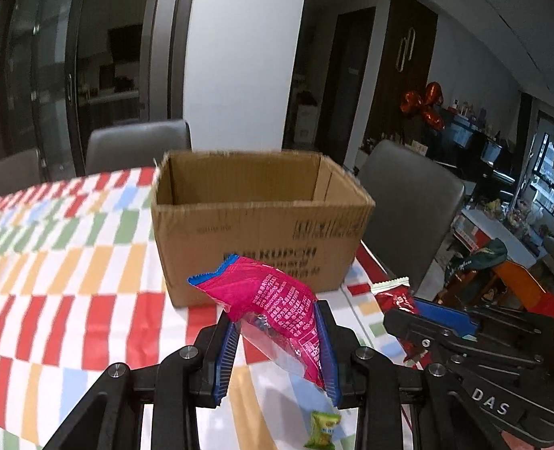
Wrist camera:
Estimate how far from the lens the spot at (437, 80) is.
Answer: 200.3 centimeters
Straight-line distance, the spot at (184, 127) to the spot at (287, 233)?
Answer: 64.2 centimeters
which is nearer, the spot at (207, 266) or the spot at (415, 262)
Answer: the spot at (207, 266)
